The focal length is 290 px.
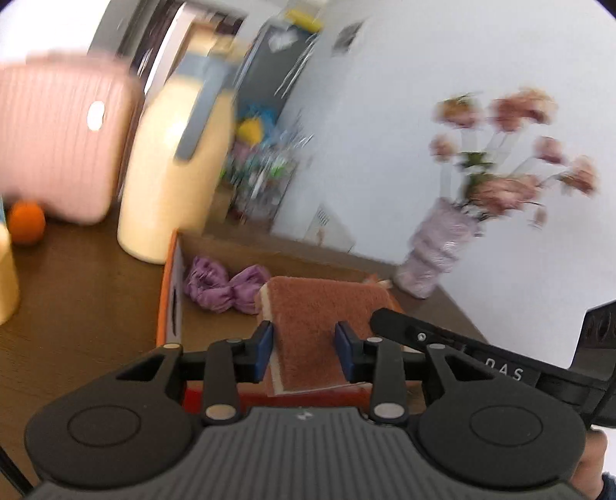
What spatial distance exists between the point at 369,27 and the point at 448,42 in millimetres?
890

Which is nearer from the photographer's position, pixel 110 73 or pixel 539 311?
pixel 110 73

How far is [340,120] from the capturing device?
5.258ft

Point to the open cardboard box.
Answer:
(173, 292)

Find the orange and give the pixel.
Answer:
(26, 223)

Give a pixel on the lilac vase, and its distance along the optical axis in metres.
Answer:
[439, 254], 0.605 metres

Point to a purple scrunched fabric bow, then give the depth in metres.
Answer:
[223,287], 0.336 metres

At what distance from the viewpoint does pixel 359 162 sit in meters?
1.356

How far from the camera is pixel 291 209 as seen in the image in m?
1.925

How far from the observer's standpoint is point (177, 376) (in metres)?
0.081

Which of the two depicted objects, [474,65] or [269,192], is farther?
[269,192]

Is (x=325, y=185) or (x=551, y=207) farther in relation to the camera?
(x=325, y=185)

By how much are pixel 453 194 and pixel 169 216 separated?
0.850 meters

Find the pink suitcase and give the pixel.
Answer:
(58, 142)

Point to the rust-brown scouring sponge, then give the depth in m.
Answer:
(316, 327), 0.149 m

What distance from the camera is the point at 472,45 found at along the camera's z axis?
0.771 m

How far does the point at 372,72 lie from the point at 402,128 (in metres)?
0.566

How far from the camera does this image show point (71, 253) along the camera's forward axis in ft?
0.962

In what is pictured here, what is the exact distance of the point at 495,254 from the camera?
26.96 inches

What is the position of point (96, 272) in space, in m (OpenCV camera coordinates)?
(-0.270, 0.018, 0.297)

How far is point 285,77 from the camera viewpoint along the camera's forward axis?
243.3cm

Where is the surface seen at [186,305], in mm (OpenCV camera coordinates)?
(-148, 57, 328)

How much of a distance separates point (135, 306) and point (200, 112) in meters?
0.229
